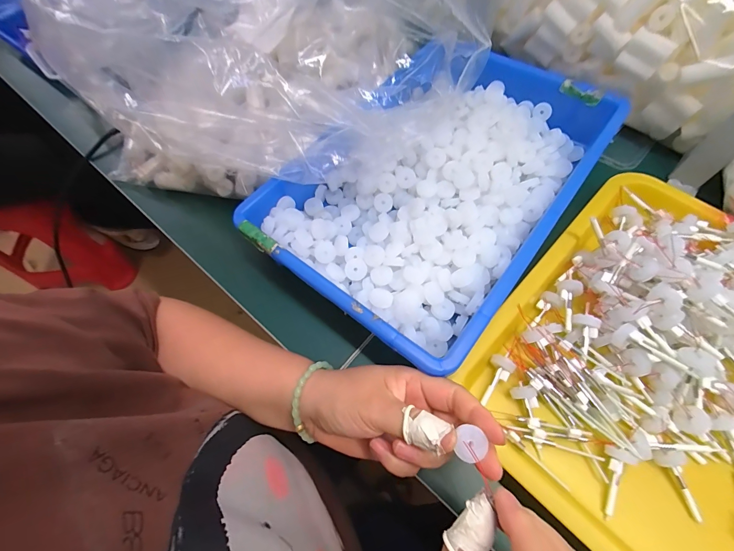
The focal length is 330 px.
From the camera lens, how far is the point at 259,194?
33.0cm

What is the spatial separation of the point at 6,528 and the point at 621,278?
42.1 centimetres

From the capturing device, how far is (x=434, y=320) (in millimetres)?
291

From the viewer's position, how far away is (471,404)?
22.1 cm

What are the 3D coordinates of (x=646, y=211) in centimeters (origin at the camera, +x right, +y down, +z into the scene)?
(28.8, -6.6, 34.3)

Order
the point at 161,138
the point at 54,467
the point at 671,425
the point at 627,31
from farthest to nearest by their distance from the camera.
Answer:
the point at 627,31 → the point at 161,138 → the point at 671,425 → the point at 54,467

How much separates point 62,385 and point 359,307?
7.38 inches

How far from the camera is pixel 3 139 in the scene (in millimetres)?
781

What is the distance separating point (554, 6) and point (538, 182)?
0.213 m

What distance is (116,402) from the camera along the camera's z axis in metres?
0.215

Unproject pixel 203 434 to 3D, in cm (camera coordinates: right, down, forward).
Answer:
(-11.8, 11.5, 24.2)

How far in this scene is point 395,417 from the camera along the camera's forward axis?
219 millimetres

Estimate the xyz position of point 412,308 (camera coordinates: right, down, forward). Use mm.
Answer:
(41, 29, 297)

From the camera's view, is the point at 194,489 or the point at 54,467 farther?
the point at 194,489

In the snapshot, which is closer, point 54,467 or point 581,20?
point 54,467

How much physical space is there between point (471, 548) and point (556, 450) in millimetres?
140

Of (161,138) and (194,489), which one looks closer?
(194,489)

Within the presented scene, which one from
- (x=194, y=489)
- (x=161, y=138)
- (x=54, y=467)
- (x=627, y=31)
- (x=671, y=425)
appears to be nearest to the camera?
(x=54, y=467)

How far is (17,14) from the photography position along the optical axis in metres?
0.587

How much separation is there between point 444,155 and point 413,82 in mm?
86

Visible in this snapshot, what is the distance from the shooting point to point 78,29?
0.264m

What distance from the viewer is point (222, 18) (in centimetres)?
30.4

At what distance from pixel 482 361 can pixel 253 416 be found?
0.206 meters
